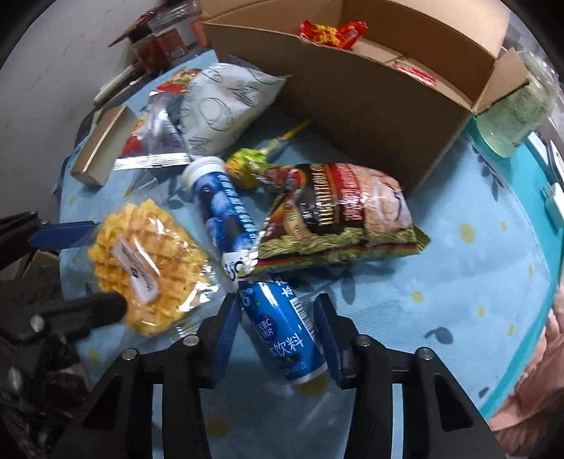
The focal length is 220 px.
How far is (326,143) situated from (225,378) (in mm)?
183

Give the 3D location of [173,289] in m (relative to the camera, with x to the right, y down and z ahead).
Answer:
(-0.060, 0.028, 0.113)

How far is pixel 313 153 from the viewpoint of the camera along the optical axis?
15.3 cm

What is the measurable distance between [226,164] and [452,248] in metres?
0.172

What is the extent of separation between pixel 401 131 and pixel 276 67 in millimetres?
94

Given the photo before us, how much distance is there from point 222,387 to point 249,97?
191 millimetres

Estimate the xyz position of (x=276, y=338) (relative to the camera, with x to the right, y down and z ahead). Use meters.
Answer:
(-0.001, 0.047, 0.096)

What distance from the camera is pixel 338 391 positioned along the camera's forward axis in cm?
10.5

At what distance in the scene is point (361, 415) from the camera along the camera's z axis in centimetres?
4.3

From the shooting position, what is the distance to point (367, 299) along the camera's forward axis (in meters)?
0.120

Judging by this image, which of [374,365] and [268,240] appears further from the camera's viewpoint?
[268,240]

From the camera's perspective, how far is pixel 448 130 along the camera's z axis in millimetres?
67

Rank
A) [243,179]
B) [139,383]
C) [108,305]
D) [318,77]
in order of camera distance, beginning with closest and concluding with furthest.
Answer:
[139,383] → [108,305] → [318,77] → [243,179]

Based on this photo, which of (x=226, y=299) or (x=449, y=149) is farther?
(x=449, y=149)

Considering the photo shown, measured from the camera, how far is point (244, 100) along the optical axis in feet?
0.402

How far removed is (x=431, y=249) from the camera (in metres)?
0.120

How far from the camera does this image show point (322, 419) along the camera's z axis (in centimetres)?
10.0
